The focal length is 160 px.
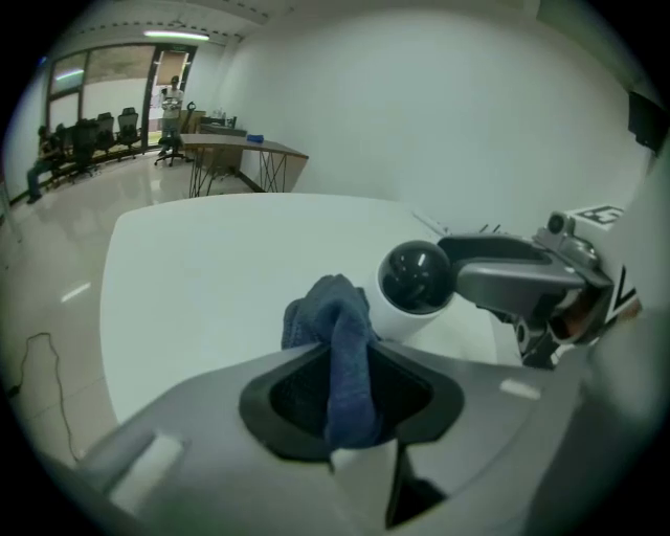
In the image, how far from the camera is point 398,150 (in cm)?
86.3

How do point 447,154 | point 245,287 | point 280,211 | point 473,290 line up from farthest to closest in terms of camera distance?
1. point 447,154
2. point 280,211
3. point 245,287
4. point 473,290

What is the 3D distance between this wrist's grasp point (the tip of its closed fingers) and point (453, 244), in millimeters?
123

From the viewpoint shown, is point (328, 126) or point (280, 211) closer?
point (280, 211)

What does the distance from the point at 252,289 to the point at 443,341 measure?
10.09 inches

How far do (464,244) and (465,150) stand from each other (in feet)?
3.35

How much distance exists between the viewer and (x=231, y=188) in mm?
1715

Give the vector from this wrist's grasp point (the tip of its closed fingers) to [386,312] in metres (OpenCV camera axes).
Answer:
(0.025, -0.018, 0.005)

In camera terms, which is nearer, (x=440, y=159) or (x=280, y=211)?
(x=280, y=211)

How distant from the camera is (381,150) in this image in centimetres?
91.9

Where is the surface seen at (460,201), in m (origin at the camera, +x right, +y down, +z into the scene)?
(0.691, -0.381, 0.773)

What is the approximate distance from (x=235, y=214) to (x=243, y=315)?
0.623ft

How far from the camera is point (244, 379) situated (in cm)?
6.0

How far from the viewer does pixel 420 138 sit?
765mm

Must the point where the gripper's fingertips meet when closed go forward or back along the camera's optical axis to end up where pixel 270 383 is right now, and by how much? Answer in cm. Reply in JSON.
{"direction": "back", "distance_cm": 5.1}

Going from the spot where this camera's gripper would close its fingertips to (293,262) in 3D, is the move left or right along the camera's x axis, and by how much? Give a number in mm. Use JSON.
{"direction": "left", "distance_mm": 73}

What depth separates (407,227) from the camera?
0.57 m

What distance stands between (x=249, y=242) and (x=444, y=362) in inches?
9.30

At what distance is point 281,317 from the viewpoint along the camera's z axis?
0.14 m

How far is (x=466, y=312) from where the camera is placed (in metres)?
0.29

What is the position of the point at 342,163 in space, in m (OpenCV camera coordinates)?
(-0.001, -0.793, 1.103)

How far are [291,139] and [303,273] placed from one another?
172.5 cm

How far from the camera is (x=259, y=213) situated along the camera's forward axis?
0.26 metres

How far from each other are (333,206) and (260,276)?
315 millimetres

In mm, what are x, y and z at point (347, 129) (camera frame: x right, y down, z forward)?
(30, -1039, 980)

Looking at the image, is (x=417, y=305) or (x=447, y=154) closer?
(x=417, y=305)

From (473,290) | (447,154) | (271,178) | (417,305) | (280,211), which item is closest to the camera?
(473,290)
